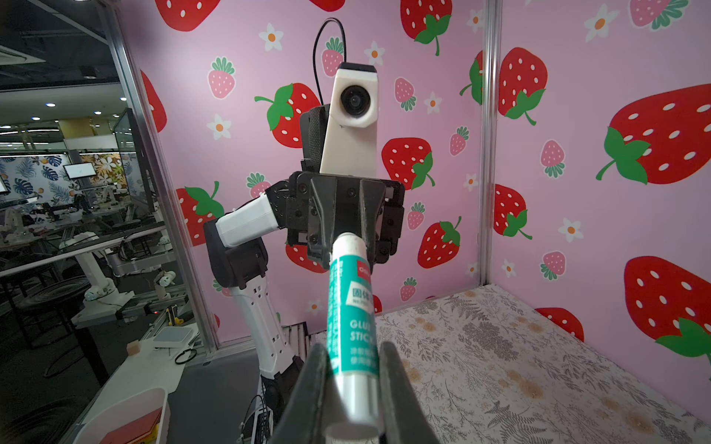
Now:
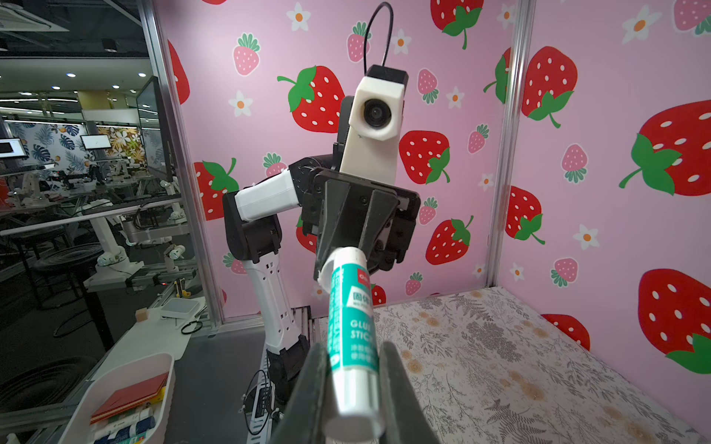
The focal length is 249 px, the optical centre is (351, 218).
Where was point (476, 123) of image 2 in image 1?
[455, 125]
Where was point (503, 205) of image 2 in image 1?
[489, 204]
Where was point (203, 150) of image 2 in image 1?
[184, 176]
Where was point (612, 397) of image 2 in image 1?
[608, 387]
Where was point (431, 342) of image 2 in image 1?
[429, 348]
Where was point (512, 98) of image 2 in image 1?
[488, 99]
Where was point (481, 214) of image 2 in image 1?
[469, 214]
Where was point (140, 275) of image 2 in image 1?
[131, 305]
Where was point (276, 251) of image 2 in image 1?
[262, 274]
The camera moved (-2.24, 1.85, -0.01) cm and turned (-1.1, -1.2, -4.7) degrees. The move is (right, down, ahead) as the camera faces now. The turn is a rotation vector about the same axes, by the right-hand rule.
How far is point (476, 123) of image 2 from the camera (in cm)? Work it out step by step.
Match in image 1: (455, 125)
Lens distortion: small
Corrected for the turn = (455, 125) rotated by (1.1, 1.2, 4.7) degrees = (470, 128)
Shift in x = 470 - 476 = -6 px, too small to triangulate
Estimated depth ≈ 81.7 cm
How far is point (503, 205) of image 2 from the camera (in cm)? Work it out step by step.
Match in image 1: (489, 204)
Lens distortion: small
Corrected for the turn = (489, 204) rotated by (1.1, 1.2, 4.7) degrees = (497, 211)
Shift in x = 497 - 503 = -6 px, too small to triangulate
Estimated depth ≈ 89.2 cm
